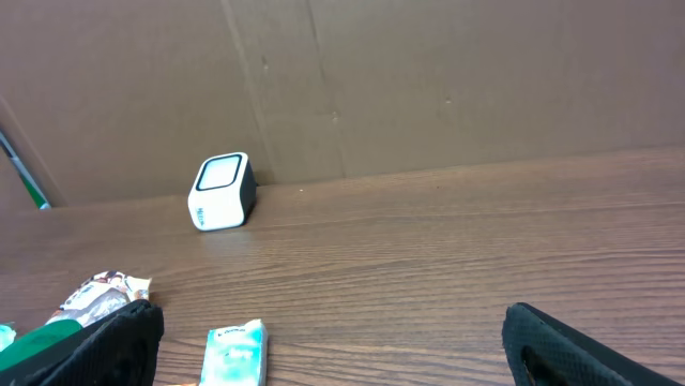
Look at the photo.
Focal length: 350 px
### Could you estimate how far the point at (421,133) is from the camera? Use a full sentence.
The distance from the camera to the point at (421,133) comes out to 23.0 in.

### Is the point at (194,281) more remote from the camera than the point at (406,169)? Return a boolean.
false

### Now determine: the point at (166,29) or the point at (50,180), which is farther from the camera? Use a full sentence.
In this photo, of the point at (166,29) and the point at (50,180), the more distant one is the point at (50,180).

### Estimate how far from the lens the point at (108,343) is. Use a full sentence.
The point at (108,343) sits 2.9 in from the camera.

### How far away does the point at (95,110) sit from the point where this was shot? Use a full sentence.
From where the picture was taken, the point at (95,110) is about 28.5 in away.

